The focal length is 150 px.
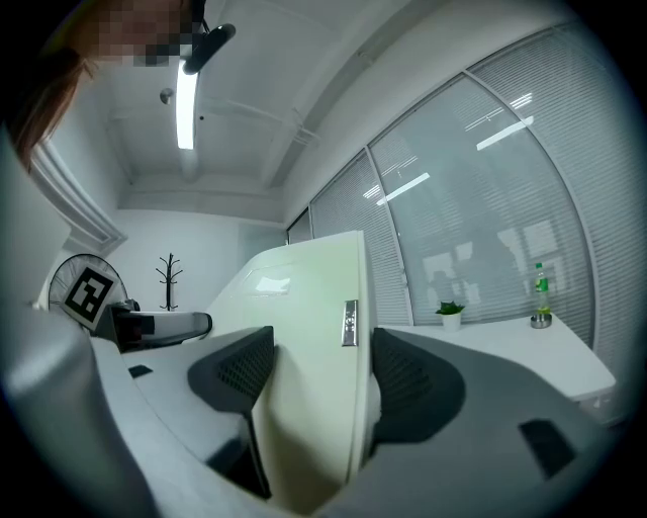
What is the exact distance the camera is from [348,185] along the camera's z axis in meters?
1.40

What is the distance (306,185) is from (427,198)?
1655 millimetres

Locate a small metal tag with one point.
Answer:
[350, 322]

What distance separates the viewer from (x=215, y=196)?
2.23 meters

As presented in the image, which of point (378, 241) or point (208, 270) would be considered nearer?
point (378, 241)

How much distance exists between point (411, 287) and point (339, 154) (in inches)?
57.23

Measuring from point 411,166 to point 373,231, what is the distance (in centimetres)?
54.0

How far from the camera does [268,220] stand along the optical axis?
2.64 metres

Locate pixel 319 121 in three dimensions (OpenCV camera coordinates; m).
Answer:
(-0.076, -1.912, 1.763)

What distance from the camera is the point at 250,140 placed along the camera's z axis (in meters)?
1.89

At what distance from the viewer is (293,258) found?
165 millimetres

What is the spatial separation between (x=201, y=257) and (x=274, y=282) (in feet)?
7.67

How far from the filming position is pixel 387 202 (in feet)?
3.36

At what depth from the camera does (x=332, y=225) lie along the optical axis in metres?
1.59

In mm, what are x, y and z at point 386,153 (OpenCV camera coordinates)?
(476, -796, 1006)

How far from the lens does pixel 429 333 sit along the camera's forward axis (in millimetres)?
654

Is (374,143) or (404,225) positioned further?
(374,143)

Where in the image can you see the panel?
[303, 344]
